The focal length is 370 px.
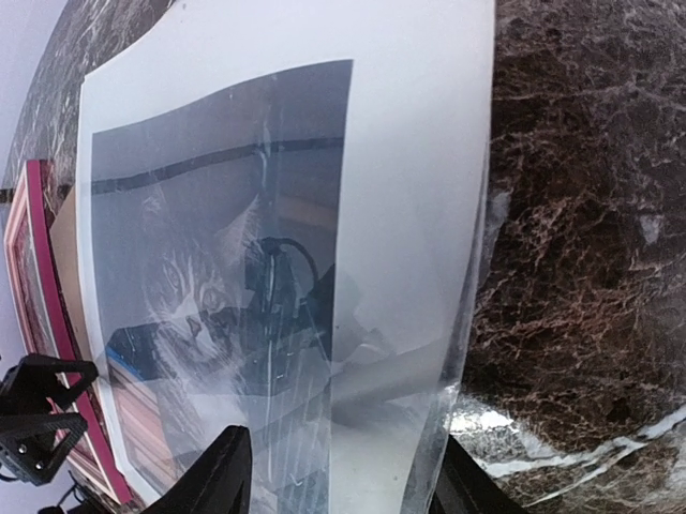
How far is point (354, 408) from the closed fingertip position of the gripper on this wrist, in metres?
0.04

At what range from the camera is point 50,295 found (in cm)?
32.9

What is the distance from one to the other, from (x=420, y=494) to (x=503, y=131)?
0.13m

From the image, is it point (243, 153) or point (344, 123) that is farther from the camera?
point (243, 153)

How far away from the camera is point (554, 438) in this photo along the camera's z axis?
9.3 cm

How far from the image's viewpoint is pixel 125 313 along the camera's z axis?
8.79 inches

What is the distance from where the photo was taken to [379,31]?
10.4cm

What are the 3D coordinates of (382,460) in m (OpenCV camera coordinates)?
(0.018, 0.077, 0.124)

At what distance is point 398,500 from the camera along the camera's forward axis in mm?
122

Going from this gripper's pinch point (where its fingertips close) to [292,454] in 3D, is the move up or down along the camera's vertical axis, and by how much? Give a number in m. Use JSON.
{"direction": "down", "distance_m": 0.037}

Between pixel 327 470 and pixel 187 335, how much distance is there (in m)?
0.10

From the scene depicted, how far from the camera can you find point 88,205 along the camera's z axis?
0.799 feet

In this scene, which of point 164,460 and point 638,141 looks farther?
point 164,460

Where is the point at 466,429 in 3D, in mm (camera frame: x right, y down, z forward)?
(45, 58, 110)

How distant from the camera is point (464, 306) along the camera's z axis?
10.5 centimetres

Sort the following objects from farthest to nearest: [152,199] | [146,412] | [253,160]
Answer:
[146,412] > [152,199] > [253,160]

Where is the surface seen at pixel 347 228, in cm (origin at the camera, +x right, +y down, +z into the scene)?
(0.5, -1.0, 11.9)

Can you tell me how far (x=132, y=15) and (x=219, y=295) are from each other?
212 millimetres

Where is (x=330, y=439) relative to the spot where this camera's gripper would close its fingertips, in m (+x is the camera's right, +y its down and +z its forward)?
(-0.002, 0.021, 0.041)

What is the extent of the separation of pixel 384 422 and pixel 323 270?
5.9 centimetres

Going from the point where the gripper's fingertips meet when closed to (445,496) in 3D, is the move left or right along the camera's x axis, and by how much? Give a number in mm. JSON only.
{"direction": "right", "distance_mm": 27}

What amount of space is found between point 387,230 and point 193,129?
10.8 centimetres

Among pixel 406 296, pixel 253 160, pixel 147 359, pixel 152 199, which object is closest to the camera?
pixel 406 296

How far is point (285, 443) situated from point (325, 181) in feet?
0.38

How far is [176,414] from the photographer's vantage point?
0.673 feet

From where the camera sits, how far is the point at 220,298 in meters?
0.16
